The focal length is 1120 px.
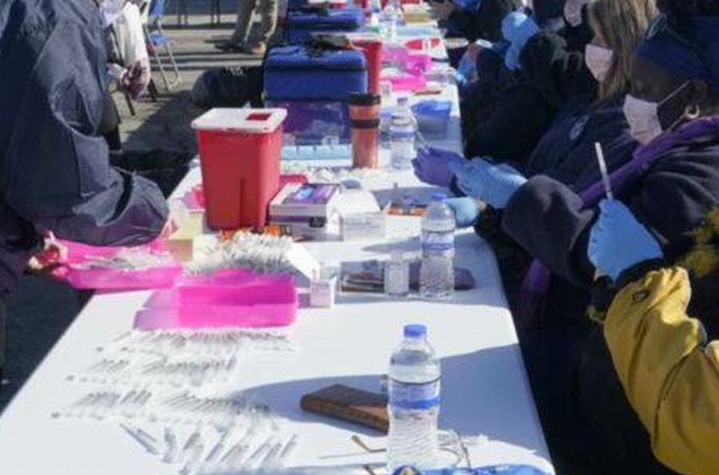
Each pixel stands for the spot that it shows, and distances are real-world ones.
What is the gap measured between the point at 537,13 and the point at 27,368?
316 centimetres

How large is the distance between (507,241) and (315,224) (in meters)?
0.49

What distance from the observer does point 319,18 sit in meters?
5.35

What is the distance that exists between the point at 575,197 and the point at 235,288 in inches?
30.0

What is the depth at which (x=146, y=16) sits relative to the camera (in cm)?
897

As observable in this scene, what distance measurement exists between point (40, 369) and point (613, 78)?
171 cm

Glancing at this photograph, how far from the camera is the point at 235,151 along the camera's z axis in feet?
9.15

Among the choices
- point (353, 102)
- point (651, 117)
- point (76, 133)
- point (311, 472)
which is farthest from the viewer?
point (353, 102)

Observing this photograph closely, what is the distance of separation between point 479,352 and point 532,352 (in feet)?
1.88

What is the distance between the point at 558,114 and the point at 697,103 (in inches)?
65.5

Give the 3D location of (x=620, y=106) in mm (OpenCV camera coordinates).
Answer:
(685, -343, 2930)

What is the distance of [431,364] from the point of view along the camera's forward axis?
1.77 metres

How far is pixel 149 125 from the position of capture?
8.06 m

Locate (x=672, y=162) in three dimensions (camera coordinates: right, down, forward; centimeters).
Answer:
(63, -15, 224)

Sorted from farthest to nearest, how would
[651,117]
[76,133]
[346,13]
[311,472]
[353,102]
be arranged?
[346,13] > [353,102] > [651,117] > [76,133] > [311,472]

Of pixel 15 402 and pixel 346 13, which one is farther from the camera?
pixel 346 13

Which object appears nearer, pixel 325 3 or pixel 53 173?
pixel 53 173

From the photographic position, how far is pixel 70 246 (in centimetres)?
258

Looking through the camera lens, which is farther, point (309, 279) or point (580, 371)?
point (309, 279)

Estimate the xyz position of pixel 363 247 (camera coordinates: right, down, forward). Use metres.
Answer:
(0.01, 0.03, 2.83)

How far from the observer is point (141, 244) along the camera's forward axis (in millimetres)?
2431

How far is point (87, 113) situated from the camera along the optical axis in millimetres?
2048

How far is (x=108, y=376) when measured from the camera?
2076mm
